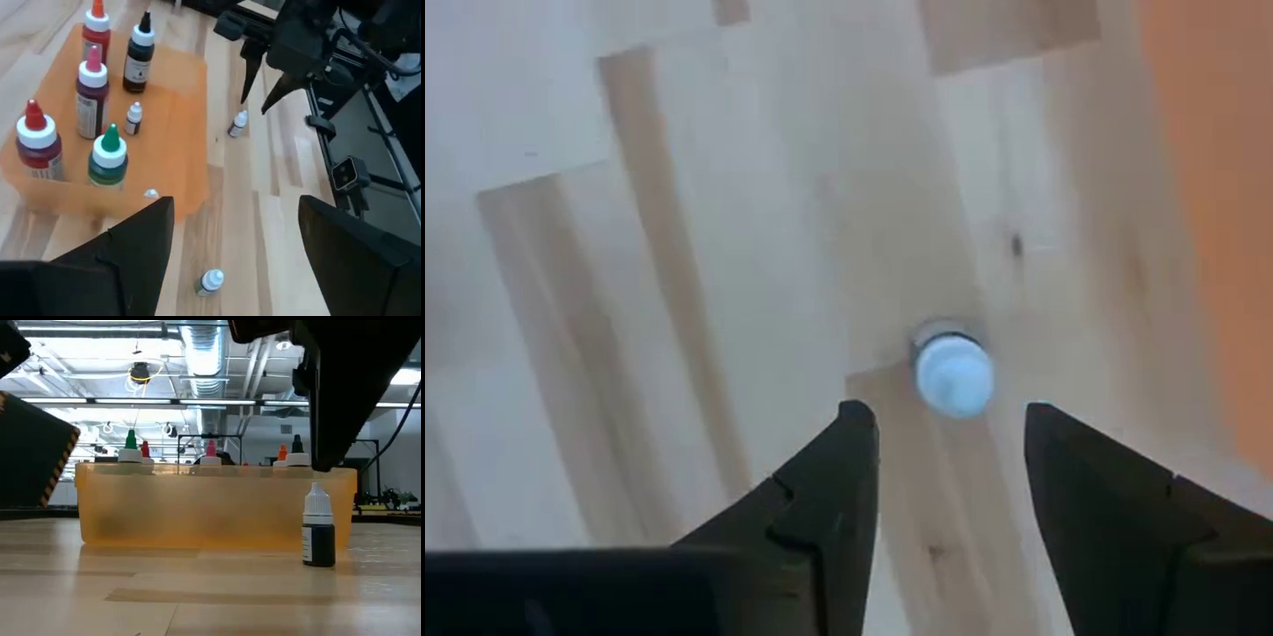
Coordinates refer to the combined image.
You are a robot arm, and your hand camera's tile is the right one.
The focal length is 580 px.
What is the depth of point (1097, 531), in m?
0.08
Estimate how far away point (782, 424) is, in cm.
16.8
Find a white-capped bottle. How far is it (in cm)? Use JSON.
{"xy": [953, 376], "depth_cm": 13.2}
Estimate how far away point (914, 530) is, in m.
0.17
